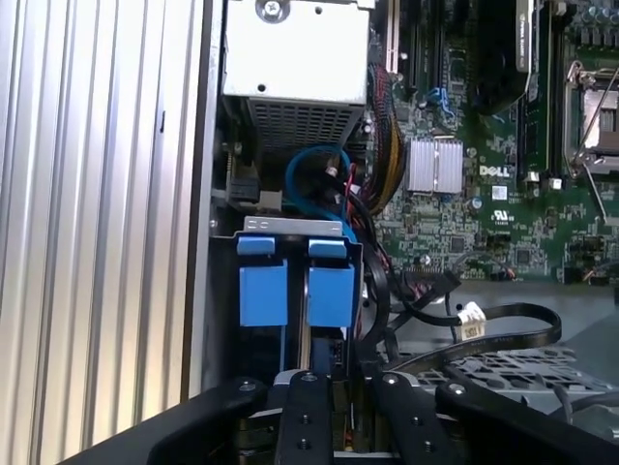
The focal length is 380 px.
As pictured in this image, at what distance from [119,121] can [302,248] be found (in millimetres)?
238

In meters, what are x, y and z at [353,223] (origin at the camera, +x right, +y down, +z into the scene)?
(0.026, -0.008, 0.230)

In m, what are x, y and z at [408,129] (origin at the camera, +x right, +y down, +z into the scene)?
(0.081, -0.088, 0.314)

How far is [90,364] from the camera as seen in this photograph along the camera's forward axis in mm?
311

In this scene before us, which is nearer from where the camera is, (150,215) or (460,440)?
(460,440)

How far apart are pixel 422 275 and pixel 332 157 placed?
0.13 meters

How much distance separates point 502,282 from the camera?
329mm

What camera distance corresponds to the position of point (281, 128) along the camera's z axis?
0.20m

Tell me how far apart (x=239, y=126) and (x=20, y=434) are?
312mm

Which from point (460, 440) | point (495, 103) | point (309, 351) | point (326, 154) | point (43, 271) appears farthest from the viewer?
point (43, 271)

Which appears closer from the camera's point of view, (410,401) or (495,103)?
(410,401)

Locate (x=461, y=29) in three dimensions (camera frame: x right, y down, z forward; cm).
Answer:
(12.8, -17.4, 32.0)

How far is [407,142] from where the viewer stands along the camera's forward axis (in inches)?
12.31

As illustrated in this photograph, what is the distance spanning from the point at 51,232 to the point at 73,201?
0.03 meters

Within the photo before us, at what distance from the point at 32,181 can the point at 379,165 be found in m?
0.28

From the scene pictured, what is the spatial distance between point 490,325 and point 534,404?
100 mm

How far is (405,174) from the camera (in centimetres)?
31.2

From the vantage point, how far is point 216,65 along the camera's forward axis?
0.522 ft

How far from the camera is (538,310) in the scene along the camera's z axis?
30.2 centimetres

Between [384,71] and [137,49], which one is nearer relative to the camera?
[384,71]

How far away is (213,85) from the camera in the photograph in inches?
6.25

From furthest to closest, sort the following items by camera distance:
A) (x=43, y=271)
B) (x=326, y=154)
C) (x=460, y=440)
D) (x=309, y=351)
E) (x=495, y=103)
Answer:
1. (x=43, y=271)
2. (x=495, y=103)
3. (x=326, y=154)
4. (x=309, y=351)
5. (x=460, y=440)

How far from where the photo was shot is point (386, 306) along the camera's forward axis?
0.21 meters
